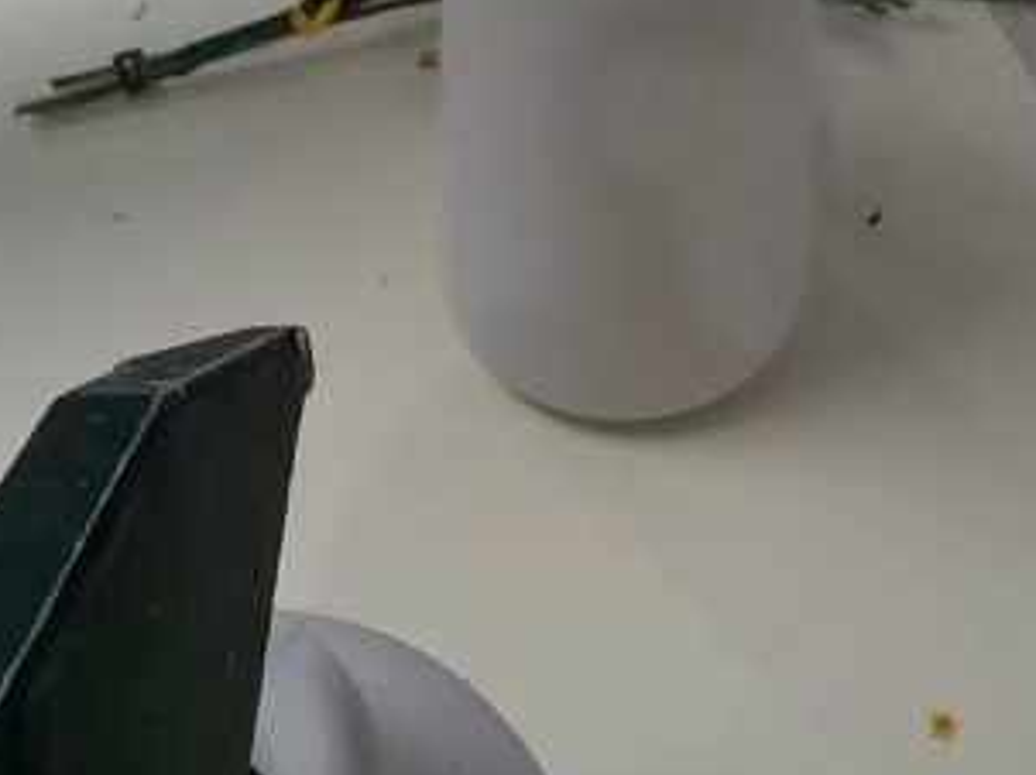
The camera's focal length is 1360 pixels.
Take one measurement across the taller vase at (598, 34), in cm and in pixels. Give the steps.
Actual size ~ 6.2 cm
Edge pixels: (443, 32), (810, 37)
Size in pixels = sqrt((810 - 443)**2 + (37 - 32)**2) = 367 px
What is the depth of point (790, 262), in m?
0.264
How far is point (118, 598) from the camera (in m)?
0.066
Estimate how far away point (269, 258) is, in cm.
30.4
